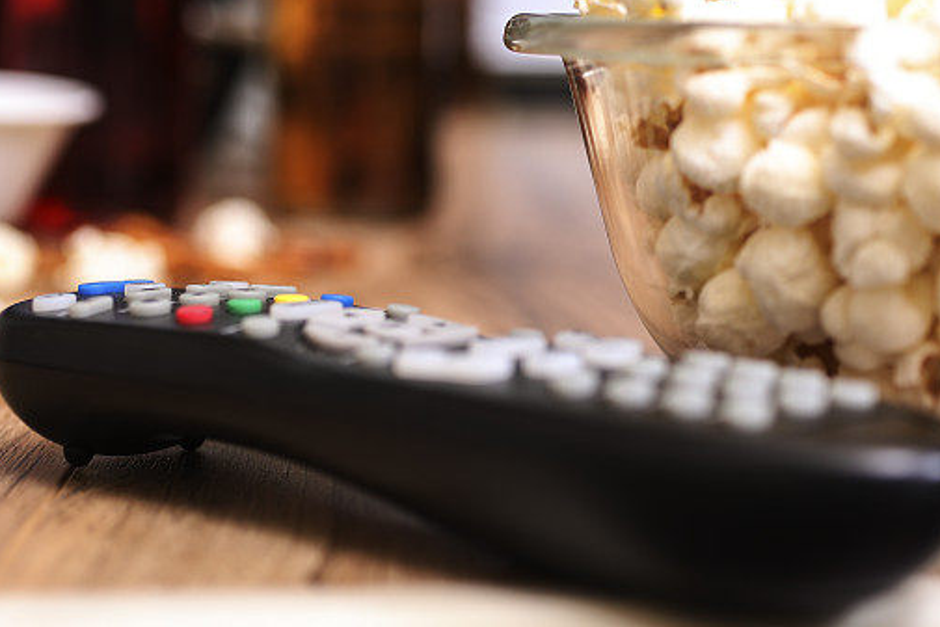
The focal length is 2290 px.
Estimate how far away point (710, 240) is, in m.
0.441
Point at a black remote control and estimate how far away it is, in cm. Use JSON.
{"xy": [512, 438], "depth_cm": 38.4}
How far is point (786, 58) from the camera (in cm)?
41.4
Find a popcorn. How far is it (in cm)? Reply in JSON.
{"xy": [877, 320], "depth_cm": 41.4}
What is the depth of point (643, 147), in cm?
45.3
